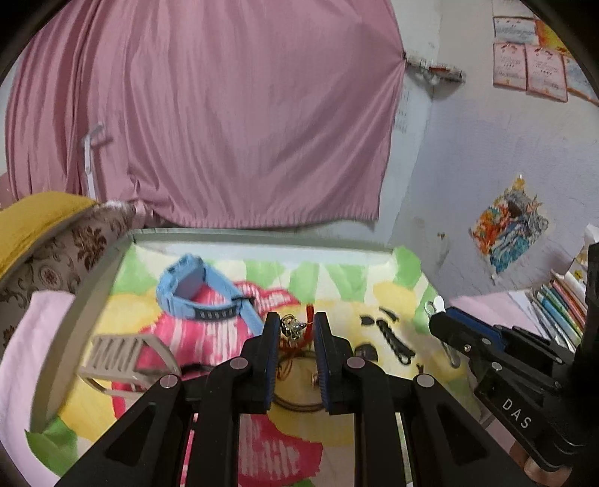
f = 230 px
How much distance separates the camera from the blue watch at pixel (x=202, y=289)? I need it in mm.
about 206 mm

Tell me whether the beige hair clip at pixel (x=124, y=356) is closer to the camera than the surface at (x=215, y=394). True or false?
false

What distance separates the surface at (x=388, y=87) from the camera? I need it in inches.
about 32.1 in

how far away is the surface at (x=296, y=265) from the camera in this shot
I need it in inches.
about 10.6 in

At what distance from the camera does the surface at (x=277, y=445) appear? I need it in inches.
about 4.2 in

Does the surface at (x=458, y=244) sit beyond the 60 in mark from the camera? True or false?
false

